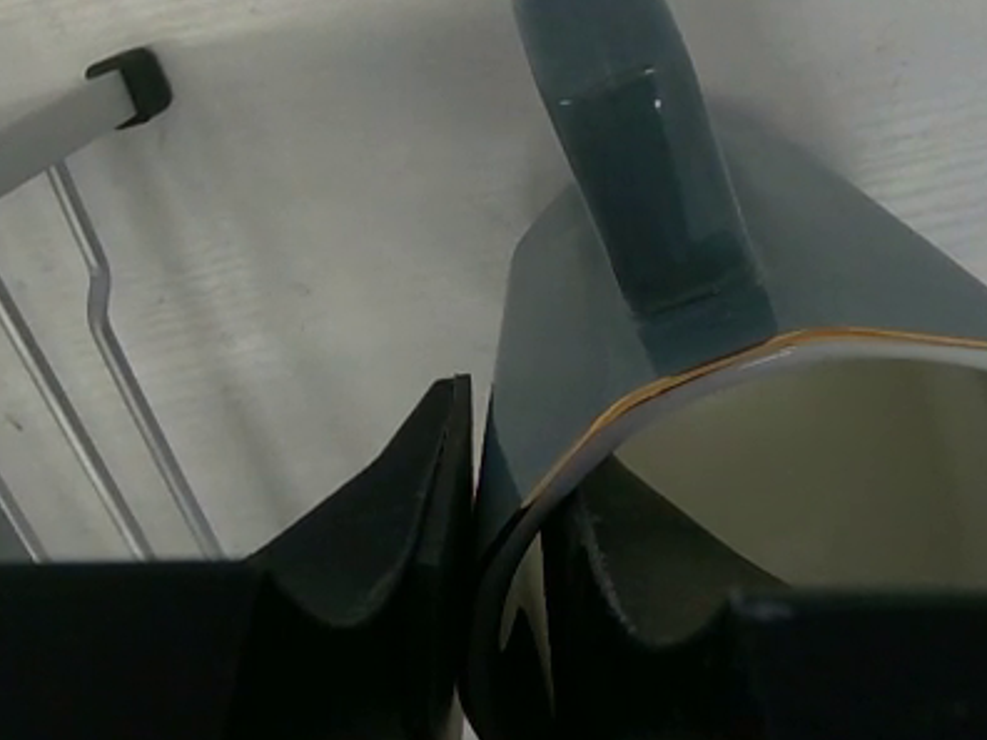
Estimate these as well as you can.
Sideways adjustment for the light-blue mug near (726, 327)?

Right: 2.4 cm.

